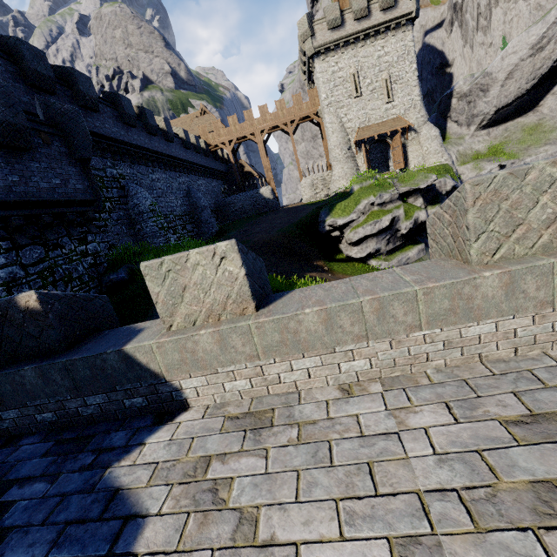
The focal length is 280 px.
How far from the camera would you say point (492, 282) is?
296cm

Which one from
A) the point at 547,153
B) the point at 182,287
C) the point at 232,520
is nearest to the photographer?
the point at 232,520

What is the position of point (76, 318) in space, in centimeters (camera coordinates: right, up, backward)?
(-320, -64, -441)

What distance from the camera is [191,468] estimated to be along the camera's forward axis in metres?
2.87

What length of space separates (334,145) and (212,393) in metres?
32.5

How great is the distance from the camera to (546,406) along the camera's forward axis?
2475 millimetres

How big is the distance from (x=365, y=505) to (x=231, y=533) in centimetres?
107

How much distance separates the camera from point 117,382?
150 inches

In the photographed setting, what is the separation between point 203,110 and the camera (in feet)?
156

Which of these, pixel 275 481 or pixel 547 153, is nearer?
pixel 275 481

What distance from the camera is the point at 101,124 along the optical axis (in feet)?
56.0

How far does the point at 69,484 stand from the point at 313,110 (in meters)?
37.9

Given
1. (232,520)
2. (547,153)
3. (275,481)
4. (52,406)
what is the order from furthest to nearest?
(547,153), (52,406), (275,481), (232,520)

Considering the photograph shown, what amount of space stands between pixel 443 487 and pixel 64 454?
14.0ft

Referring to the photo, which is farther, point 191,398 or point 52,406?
point 52,406

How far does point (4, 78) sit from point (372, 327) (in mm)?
17654

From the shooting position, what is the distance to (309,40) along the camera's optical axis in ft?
92.5

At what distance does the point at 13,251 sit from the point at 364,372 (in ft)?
34.4

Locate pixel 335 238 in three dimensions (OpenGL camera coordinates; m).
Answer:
(4.28, 3.04, -20.92)

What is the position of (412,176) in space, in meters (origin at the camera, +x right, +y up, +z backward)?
(10.56, 8.08, -22.02)

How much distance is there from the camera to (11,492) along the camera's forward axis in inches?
125

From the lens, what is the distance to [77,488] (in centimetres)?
297

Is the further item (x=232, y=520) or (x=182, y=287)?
(x=182, y=287)
